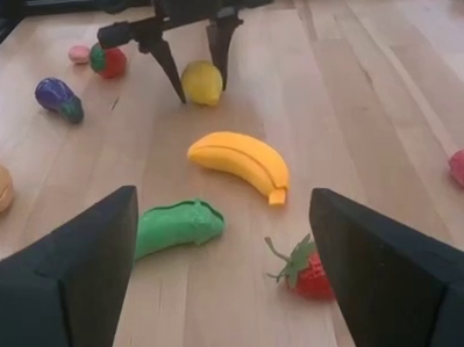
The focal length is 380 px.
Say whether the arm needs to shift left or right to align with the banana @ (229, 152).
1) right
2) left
1
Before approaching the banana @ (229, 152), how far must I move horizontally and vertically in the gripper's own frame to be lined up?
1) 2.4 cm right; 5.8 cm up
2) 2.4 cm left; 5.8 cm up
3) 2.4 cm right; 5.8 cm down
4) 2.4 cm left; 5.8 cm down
3
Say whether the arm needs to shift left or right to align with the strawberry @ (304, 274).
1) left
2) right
2
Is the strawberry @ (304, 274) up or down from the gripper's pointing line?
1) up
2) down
2
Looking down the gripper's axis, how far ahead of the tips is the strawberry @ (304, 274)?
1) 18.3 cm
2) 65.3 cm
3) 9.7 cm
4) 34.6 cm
3
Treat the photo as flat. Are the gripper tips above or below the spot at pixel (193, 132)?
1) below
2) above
1
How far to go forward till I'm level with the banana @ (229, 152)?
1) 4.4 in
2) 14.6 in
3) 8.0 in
3
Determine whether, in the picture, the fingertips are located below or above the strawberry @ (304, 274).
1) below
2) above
2
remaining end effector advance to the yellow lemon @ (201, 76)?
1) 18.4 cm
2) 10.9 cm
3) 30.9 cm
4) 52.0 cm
3
